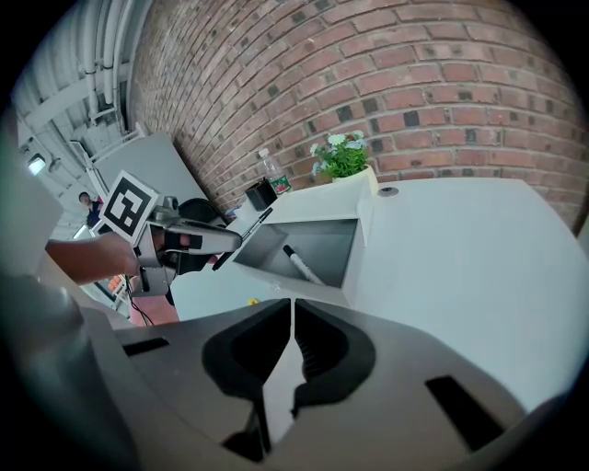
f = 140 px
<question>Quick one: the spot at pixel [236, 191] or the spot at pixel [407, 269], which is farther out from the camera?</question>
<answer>The spot at pixel [236, 191].</answer>
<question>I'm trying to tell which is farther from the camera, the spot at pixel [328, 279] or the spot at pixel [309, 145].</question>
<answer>The spot at pixel [309, 145].</answer>
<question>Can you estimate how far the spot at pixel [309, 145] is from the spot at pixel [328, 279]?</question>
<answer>Approximately 43.8 centimeters.</answer>
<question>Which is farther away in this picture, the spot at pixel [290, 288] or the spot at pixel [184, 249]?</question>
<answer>The spot at pixel [290, 288].</answer>
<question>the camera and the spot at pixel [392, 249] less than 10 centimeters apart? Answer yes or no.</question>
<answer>No.</answer>
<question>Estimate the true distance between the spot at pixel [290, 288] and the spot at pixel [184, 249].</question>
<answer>Approximately 16.8 centimeters.</answer>
